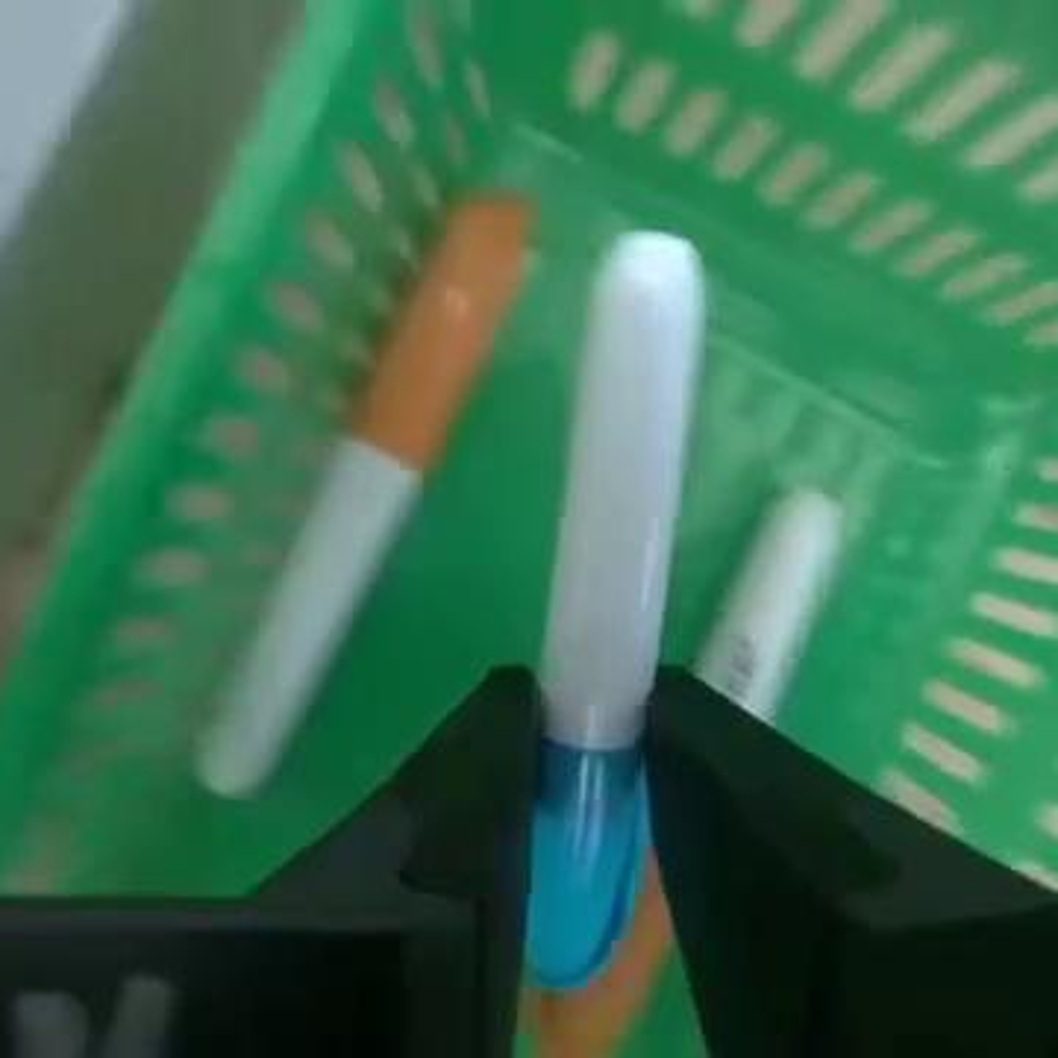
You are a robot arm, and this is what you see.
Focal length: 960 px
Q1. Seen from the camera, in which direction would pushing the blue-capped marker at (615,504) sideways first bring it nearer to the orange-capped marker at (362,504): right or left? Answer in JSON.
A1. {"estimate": "left"}

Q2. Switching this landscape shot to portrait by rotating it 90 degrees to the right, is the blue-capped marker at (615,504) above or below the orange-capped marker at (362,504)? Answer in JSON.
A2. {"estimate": "below"}

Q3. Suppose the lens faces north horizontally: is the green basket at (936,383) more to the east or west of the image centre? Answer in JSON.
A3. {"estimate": "east"}

